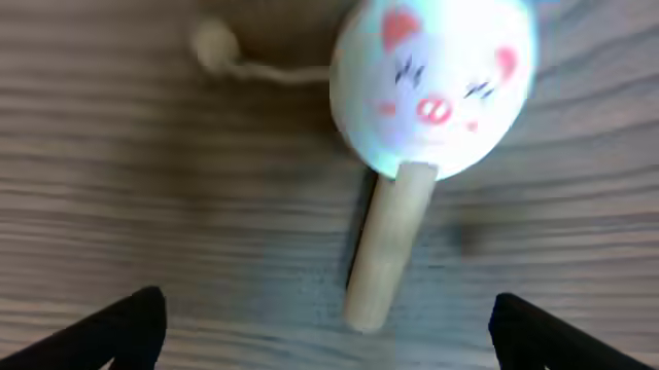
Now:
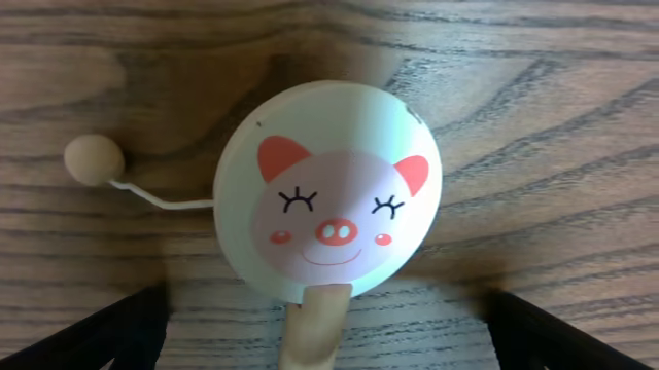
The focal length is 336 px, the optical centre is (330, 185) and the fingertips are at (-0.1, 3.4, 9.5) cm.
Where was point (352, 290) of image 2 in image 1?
[437, 173]
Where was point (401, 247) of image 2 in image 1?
[483, 136]
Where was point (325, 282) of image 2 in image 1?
[418, 159]
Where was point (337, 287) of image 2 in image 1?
[427, 166]
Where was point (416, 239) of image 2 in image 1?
[497, 134]
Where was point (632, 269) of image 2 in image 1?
out of view
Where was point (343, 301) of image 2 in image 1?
[429, 183]
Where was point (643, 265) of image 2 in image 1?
out of view
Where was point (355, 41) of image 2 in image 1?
out of view
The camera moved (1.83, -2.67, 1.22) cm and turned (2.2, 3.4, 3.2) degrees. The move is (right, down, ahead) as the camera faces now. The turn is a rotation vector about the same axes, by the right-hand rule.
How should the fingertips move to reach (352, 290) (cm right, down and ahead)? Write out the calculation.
In image 1: (437, 173)
Lens distortion: small
With the camera's turn undone = (437, 173) rotated by (-2.2, -3.4, -3.2) degrees = (415, 181)
Disparity in y = 181 − 290 = -109 px
Pixels from centre = 181 − 185 = -4 px
Depth = (focal length × move down − pixels from centre × move ahead) / disparity = (336 × (-2.67) − (-4) × 1.22) / (-109) = (-897.12 − (-4.88)) / (-109) = -892.24 / (-109) = 8.2 cm
Right of the camera = (x − centre x) × depth / focal length = (352 − 330) × 8.2 / 336 = 0.5 cm
Down from the camera = (y − centre y) × depth / focal length = (290 − 185) × 8.2 / 336 = 2.6 cm
Offset = (right, down, depth) − fingertips = (0.5, 2.6, 8.2) − (-0.1, 3.4, 9.5) = (0.6, -0.8, -1.3) cm
Between the fingers? maybe
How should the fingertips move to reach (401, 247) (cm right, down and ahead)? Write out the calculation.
In image 1: (483, 136)
Lens distortion: small
With the camera's turn undone = (483, 136) rotated by (-2.2, -3.4, -3.2) degrees = (456, 142)
Disparity in y = 142 − 247 = -105 px
Pixels from centre = 142 − 185 = -43 px
Depth = (focal length × move down − pixels from centre × move ahead) / disparity = (336 × (-2.67) − (-43) × 1.22) / (-105) = (-897.12 − (-52.46)) / (-105) = -844.66 / (-105) = 8.0 cm
Right of the camera = (x − centre x) × depth / focal length = (401 − 330) × 8.0 / 336 = 1.7 cm
Down from the camera = (y − centre y) × depth / focal length = (247 − 185) × 8.0 / 336 = 1.5 cm
Offset = (right, down, depth) − fingertips = (1.7, 1.5, 8.0) − (-0.1, 3.4, 9.5) = (1.8, -1.9, -1.5) cm
Between the fingers? no
